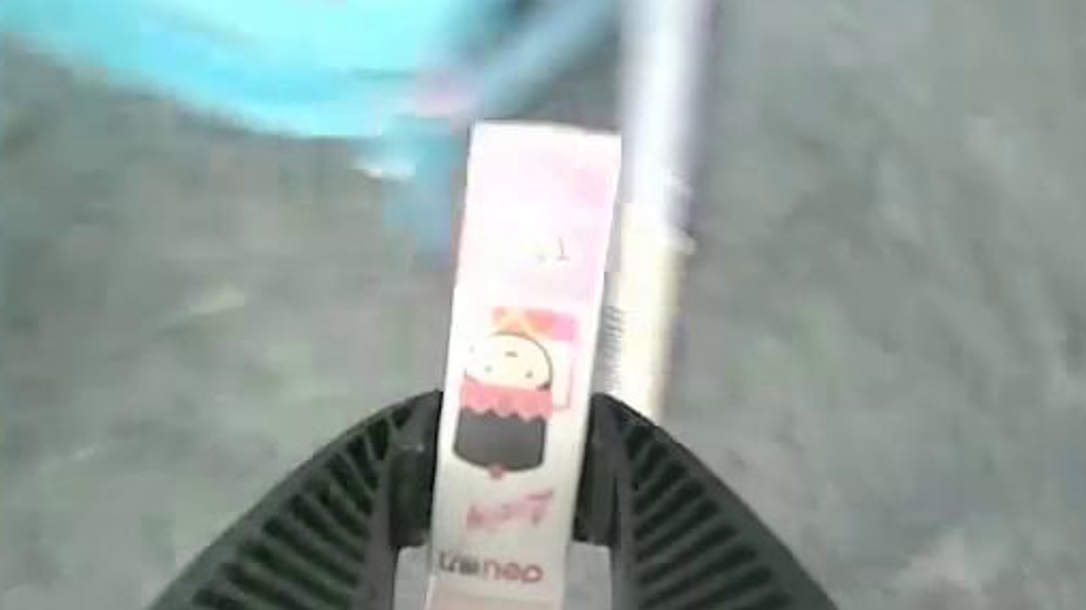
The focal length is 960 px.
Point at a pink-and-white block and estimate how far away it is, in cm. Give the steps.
Position in the image: (515, 296)
Opposite edges: (447, 382), (590, 397)
Apparent size = sqrt((590 - 447)**2 + (397 - 382)**2) = 144 px
True size ~ 1.7 cm
Distance = focal length * true size / apparent size = 960 * 1.7 / 144 = 11.3 cm
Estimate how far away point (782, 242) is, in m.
0.24
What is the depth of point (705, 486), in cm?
11.2
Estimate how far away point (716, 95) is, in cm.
23.6
